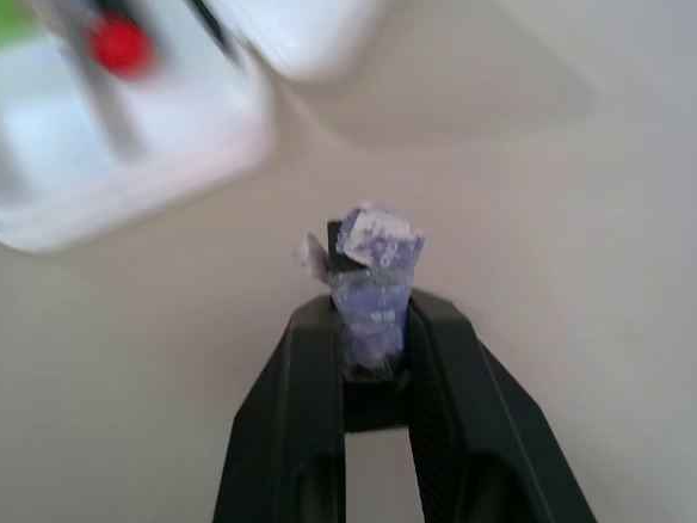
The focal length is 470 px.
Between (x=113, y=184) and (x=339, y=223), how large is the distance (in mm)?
87

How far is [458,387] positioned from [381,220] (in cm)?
3.6

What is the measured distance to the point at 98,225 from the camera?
133mm

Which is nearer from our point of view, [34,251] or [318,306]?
[318,306]

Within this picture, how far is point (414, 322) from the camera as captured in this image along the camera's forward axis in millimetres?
80

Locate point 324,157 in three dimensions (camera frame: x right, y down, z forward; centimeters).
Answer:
(-0.8, -3.3, 15.0)

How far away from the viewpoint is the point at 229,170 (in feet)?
0.471

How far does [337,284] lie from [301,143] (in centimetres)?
8.1

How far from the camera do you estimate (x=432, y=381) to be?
68mm

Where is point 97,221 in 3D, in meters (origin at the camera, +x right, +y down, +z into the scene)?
(-0.073, -0.012, 0.134)

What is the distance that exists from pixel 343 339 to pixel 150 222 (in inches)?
3.27

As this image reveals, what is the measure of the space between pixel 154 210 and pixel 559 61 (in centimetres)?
15.4

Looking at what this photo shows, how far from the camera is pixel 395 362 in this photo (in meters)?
0.081

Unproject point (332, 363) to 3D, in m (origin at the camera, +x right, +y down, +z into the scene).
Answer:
(-0.002, 0.015, 0.069)

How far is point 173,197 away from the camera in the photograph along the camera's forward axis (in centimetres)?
13.8

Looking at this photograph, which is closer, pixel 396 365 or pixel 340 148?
pixel 396 365

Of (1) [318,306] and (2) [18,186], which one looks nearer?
(1) [318,306]

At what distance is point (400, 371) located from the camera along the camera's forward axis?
8.0 centimetres

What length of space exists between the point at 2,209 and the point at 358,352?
118 millimetres

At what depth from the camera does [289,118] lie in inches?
6.09

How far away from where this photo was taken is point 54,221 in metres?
0.133
